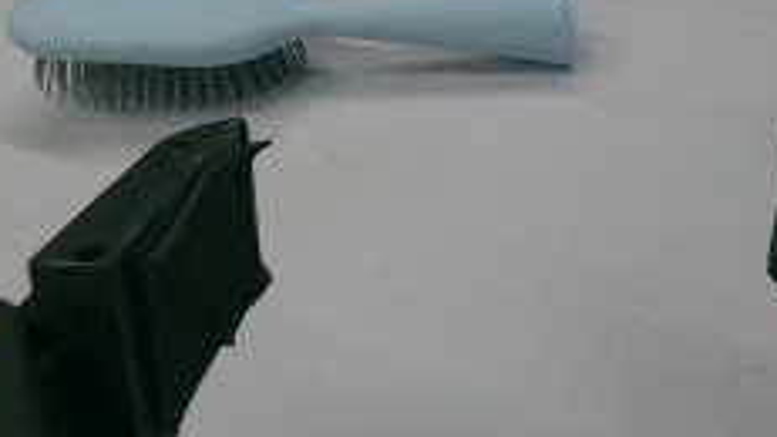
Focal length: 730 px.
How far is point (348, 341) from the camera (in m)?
0.184
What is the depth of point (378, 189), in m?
0.232
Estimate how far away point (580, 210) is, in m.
0.213
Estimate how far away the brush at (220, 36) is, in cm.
26.8
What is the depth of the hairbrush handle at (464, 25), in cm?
26.9
